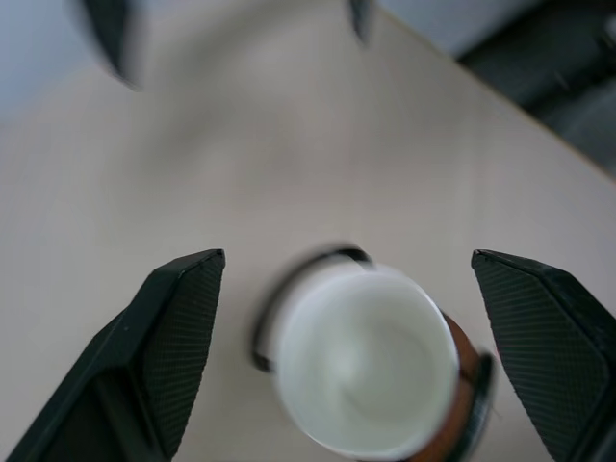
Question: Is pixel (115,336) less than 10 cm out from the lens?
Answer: yep

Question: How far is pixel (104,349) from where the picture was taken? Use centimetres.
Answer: 6.0 cm

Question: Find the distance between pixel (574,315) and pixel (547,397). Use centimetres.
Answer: 1.9 cm

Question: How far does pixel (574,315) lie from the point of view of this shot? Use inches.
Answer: 2.6 in

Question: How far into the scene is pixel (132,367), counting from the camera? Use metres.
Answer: 0.058 m

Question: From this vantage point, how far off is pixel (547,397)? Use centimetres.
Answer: 7.3 cm

